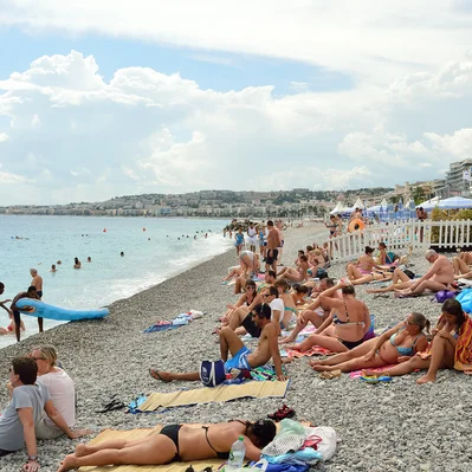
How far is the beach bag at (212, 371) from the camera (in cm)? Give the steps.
Edges: (212, 360), (212, 387)
Real span ≈ 29.5 cm
Span in the image = 387 − 360 = 27 px
Focal length ≈ 580 px
Depth = focal length × real span / span in the image = 580 × 29.5 / 27 = 633.7 cm
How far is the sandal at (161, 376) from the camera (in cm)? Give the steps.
Edges: (149, 374), (170, 379)
Real span ≈ 27.9 cm
Span in the image = √((170 − 149)² + (379 − 374)²) = 22 px
Depth = focal length × real span / span in the image = 580 × 27.9 / 22 = 735.5 cm
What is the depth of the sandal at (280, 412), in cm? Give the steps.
Edges: (272, 420), (292, 407)
Real span ≈ 21.4 cm
Span in the image = √((292 − 272)² + (420 − 407)²) = 24 px
Depth = focal length × real span / span in the image = 580 × 21.4 / 24 = 517.2 cm
